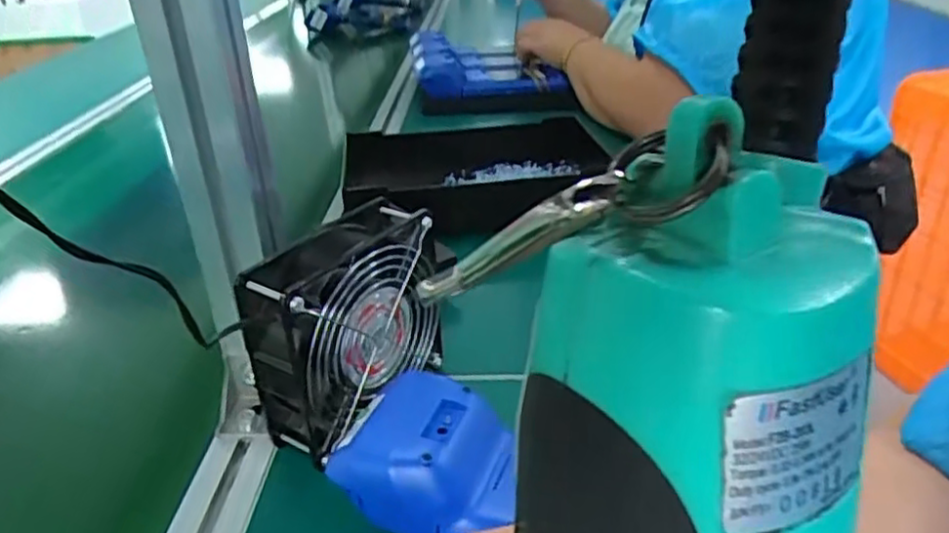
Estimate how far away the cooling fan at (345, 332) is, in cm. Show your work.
Endpoints: (252, 373), (454, 259)
Physical size ≈ 13.6 cm
Size in the image = sqrt((454 - 252)^2 + (373 - 259)^2) = 232 px
Focal length ≈ 700 px
Distance from the camera = focal length * physical size / size in the image = 700 * 13.6 / 232 = 41.0 cm
